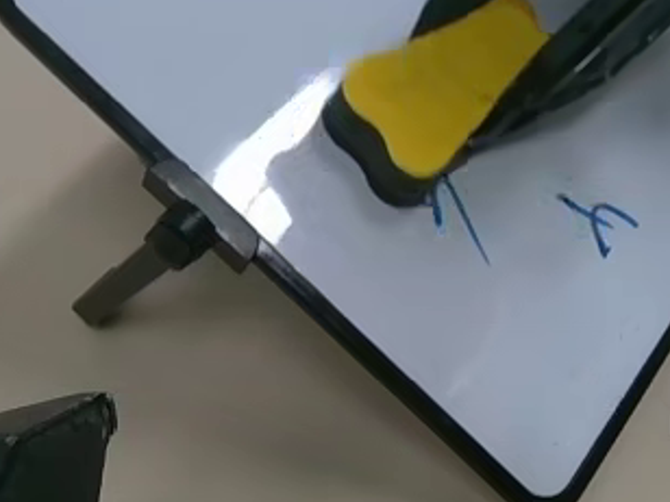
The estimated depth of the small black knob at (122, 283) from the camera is 25.0 centimeters.
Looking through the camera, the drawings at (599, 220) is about 25.8 centimeters away.
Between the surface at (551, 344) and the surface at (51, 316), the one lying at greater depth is the surface at (51, 316).
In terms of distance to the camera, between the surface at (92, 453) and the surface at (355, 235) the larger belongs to the surface at (355, 235).
